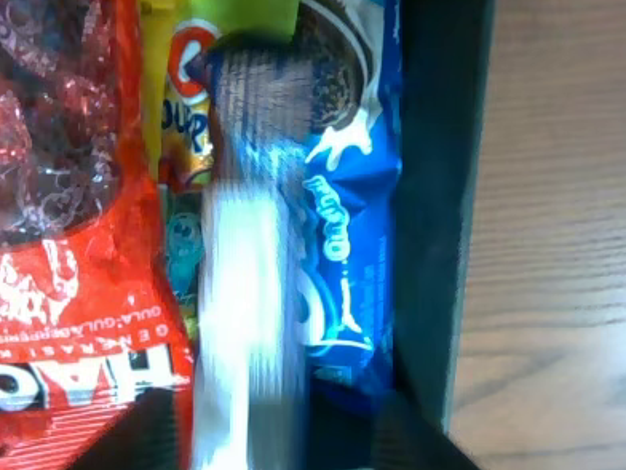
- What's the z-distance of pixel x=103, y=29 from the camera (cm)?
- Approximately 11.8 centimeters.
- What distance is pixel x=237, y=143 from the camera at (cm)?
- Approximately 14.5 centimeters.
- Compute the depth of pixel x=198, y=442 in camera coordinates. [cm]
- Approximately 15.0 centimeters.
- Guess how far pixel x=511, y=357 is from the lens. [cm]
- Approximately 26.9 centimeters.
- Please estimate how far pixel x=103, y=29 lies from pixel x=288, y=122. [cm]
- Approximately 5.5 centimeters.
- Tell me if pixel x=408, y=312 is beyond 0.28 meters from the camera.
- No.
